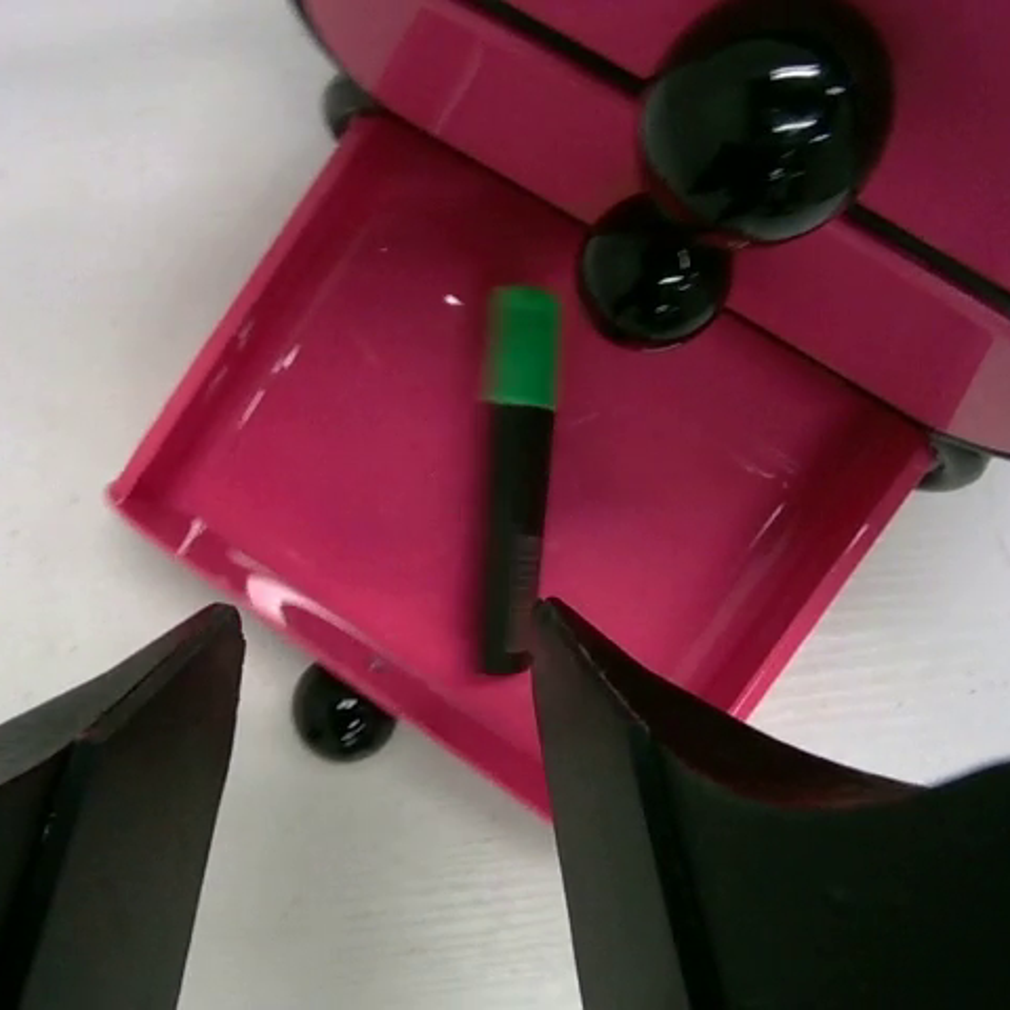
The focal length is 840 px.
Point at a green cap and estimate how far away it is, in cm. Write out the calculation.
Position in the image: (524, 350)
Edge pixels: (520, 405), (527, 287)
Span in pixels = √((527 - 520)² + (405 - 287)²) = 118 px
Actual span ≈ 3.1 cm
Distance from the camera = focal length × actual span / span in pixels = 840 × 3.1 / 118 = 22.1 cm
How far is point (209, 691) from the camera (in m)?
0.12
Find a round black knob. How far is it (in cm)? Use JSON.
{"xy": [769, 116], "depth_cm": 9.6}
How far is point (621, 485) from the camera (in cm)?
24.2
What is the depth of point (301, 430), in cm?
24.8
